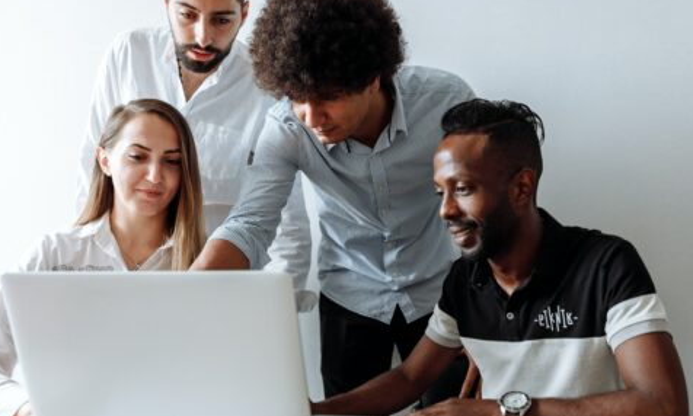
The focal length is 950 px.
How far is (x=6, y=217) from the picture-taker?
9.58 feet

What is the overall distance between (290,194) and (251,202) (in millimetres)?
167

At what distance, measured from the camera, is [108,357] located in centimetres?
124

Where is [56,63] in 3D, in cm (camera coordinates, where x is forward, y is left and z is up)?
(284, 87, 43)

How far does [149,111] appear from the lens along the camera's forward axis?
2.06 meters

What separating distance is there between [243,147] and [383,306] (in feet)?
1.70

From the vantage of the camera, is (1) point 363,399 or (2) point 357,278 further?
(2) point 357,278

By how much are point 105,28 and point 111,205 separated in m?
0.84

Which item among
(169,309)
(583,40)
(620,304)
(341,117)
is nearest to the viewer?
(169,309)

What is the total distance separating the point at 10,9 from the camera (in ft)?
9.49

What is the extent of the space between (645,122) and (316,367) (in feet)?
3.42

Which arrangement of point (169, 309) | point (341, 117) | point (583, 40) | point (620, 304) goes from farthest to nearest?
1. point (583, 40)
2. point (341, 117)
3. point (620, 304)
4. point (169, 309)

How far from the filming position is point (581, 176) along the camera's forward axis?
218cm

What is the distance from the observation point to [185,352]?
119 centimetres

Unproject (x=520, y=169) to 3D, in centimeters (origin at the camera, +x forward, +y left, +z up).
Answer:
(168, -31, 7)

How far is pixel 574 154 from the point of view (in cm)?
218

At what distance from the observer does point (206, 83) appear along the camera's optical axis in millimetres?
2298

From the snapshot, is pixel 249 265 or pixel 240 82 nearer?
pixel 249 265

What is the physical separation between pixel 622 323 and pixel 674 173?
0.72m

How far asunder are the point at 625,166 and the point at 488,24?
1.52 ft

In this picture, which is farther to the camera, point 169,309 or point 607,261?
point 607,261

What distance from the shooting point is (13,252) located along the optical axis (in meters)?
2.91

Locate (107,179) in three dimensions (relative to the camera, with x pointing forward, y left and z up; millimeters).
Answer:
(2136, 538, 64)
